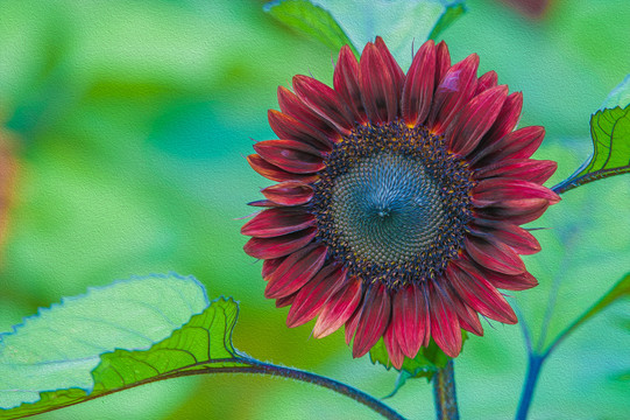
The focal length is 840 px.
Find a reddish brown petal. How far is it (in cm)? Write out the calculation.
Position in the image: (509, 191)
Endpoints: (472, 193), (557, 194)
Size in pixels = √((557 - 472)² + (194 - 193)²) = 85 px
True size ≈ 3.5 cm
Depth = focal length · true size / size in pixels = 840 · 3.5 / 85 = 34.6 cm
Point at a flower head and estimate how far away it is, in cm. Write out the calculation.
Position in the image: (398, 201)
Endpoints: (347, 341), (447, 49)
Size in pixels = √((447 - 347)² + (341 - 49)²) = 309 px
True size ≈ 13.3 cm
Depth = focal length · true size / size in pixels = 840 · 13.3 / 309 = 36.2 cm
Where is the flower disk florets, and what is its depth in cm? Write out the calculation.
Position in the image: (393, 203)
Endpoints: (374, 125), (411, 282)
Size in pixels = √((411 - 374)² + (282 - 125)²) = 161 px
True size ≈ 7.0 cm
Depth = focal length · true size / size in pixels = 840 · 7.0 / 161 = 36.5 cm
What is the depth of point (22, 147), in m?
0.445
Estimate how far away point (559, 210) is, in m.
0.445
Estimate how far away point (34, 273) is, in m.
0.445
